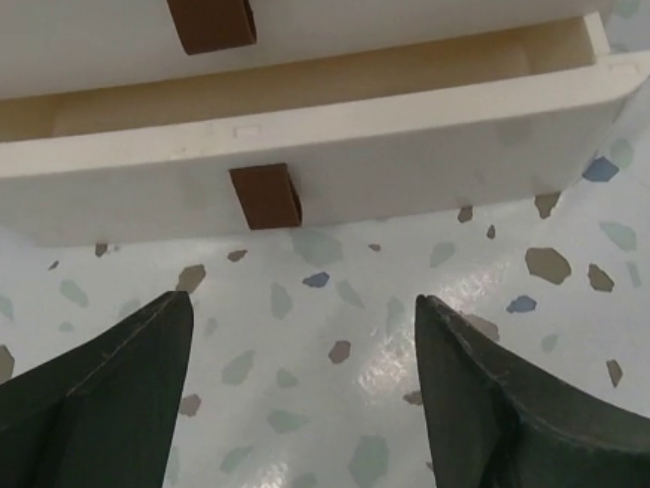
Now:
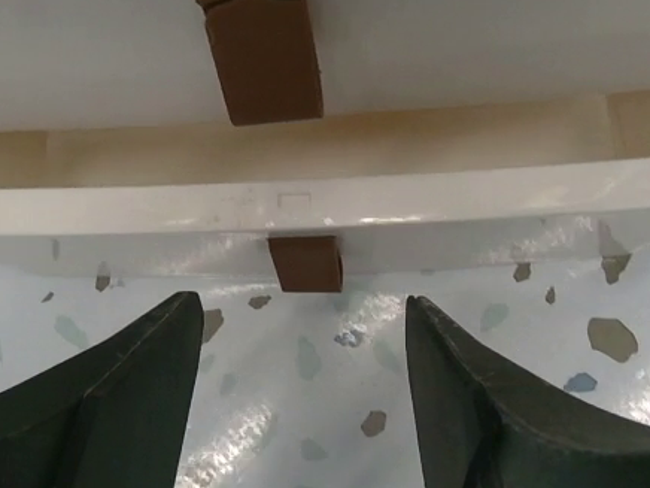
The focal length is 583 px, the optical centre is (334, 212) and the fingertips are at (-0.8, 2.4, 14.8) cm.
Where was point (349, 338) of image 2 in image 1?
[316, 280]
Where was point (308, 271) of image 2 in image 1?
[268, 204]
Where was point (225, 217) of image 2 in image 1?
[191, 148]
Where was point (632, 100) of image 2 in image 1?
[530, 37]
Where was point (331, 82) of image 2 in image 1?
[263, 18]
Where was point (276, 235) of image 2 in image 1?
[235, 165]
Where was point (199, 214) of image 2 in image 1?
[169, 148]
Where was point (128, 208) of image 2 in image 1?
[113, 147]
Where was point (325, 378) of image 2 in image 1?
[296, 315]
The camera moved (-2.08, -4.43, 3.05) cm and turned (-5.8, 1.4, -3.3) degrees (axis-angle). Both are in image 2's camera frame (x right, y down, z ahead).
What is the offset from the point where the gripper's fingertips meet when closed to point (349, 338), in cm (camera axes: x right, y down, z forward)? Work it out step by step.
Same point in image 1: (316, 280)
Lens distortion: small
With the camera's turn undone = (316, 280) rotated by (5.8, -1.4, 3.3) degrees = (300, 219)
Parallax in y = 219 - 338 = -119 px
Pixels from centre = 219 - 212 = 7 px
Depth = (focal length * move down - pixels from centre * move ahead) / parallax = (583 * (-4.43) - 7 * 3.05) / (-119) = (-2582.69 - 21.35) / (-119) = -2604.04 / (-119) = 21.9 cm
Right of the camera = (x - centre x) * depth / focal length = (349 - 334) * 21.9 / 583 = 0.6 cm
Down from the camera = (y - centre y) * depth / focal length = (338 - 212) * 21.9 / 583 = 4.7 cm
From the fingertips = (right, down, depth) - fingertips = (0.6, 4.7, 21.9) - (-0.8, 2.4, 14.8) = (1.4, 2.3, 7.1) cm
Between the fingers? no
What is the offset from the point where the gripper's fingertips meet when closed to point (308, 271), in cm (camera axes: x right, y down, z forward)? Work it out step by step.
Same point in image 1: (268, 204)
Lens distortion: small
With the camera's turn undone = (268, 204) rotated by (5.8, -1.4, 3.3) degrees = (255, 140)
Parallax in y = 140 - 271 = -131 px
Pixels from centre = 140 - 212 = -72 px
Depth = (focal length * move down - pixels from centre * move ahead) / parallax = (583 * (-4.43) - (-72) * 3.05) / (-131) = (-2582.69 - (-219.6)) / (-131) = -2363.09 / (-131) = 18.0 cm
Right of the camera = (x - centre x) * depth / focal length = (308 - 334) * 18.0 / 583 = -0.8 cm
Down from the camera = (y - centre y) * depth / focal length = (271 - 212) * 18.0 / 583 = 1.8 cm
From the fingertips = (right, down, depth) - fingertips = (-0.8, 1.8, 18.0) - (-0.8, 2.4, 14.8) = (0.0, -0.6, 3.2) cm
Between the fingers? no
